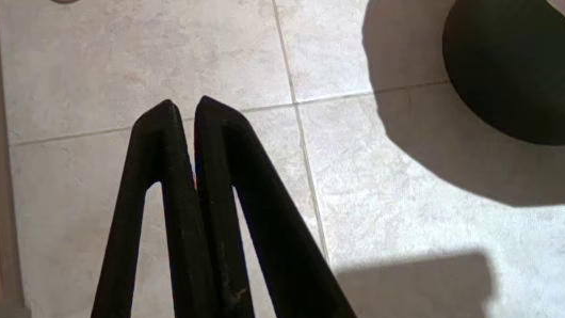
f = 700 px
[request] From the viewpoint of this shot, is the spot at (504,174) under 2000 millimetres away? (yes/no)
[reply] yes
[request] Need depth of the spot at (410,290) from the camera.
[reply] approx. 703 millimetres
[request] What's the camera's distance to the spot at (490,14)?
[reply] approx. 652 millimetres
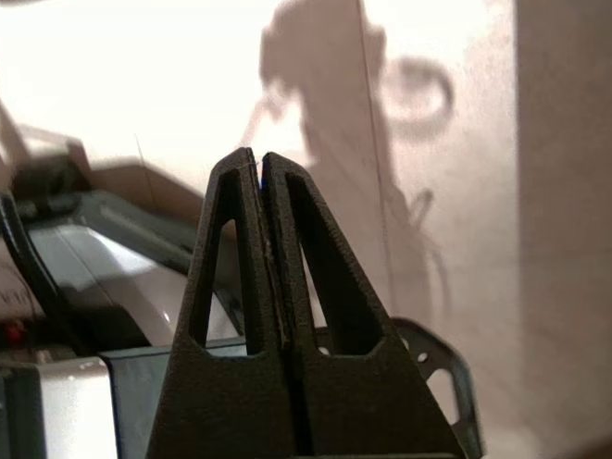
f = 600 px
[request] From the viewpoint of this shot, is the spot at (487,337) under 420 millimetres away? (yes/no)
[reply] no
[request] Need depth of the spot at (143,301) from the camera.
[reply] approx. 595 millimetres
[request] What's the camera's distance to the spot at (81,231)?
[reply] approx. 554 millimetres
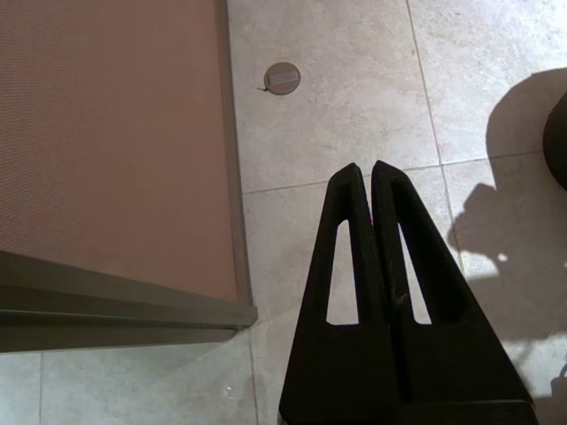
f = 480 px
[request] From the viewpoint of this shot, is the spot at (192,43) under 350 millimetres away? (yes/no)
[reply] no
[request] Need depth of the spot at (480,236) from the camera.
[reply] approx. 667 millimetres
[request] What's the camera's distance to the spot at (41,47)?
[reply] approx. 263 millimetres
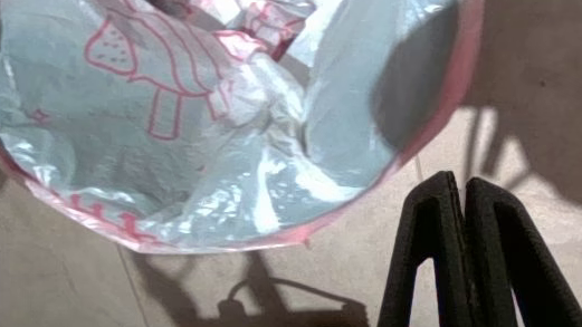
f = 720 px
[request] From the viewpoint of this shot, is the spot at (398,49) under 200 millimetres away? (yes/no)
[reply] no
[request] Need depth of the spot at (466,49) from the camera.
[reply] approx. 306 millimetres
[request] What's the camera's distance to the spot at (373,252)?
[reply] approx. 640 millimetres
